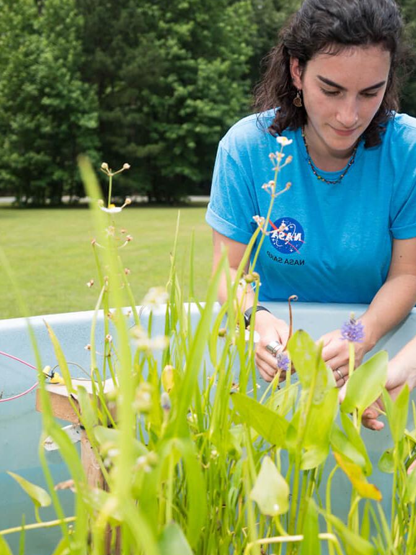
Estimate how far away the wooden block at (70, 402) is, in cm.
122.5
